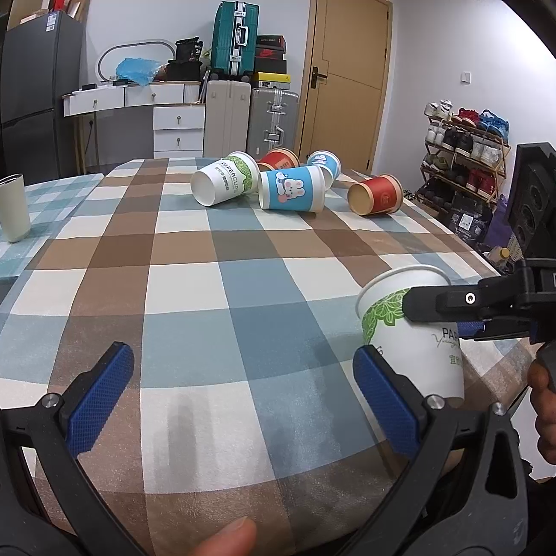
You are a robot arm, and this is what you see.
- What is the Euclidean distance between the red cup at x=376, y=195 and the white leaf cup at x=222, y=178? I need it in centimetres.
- I'd say 24.2 cm.
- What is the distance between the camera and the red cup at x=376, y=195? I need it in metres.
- About 0.370 m from the camera.
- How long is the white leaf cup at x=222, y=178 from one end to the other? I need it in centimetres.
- Roughly 10.4 cm.
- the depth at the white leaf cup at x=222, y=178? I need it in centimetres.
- Around 34.0 cm.
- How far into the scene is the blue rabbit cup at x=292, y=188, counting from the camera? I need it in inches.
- The camera is 13.3 in from the blue rabbit cup at x=292, y=188.
